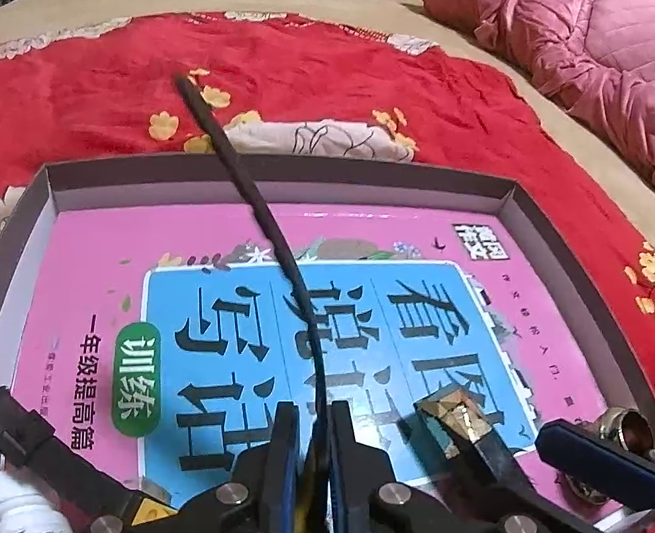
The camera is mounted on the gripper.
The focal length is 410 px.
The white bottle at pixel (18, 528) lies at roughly 7.3 centimetres from the camera.
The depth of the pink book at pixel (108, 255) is 18.3 centimetres.
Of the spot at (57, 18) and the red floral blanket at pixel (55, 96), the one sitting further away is the spot at (57, 18).
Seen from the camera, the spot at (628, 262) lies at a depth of 30.1 centimetres.
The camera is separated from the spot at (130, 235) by 19.4 centimetres.
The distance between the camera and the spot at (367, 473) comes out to 8.2 centimetres.
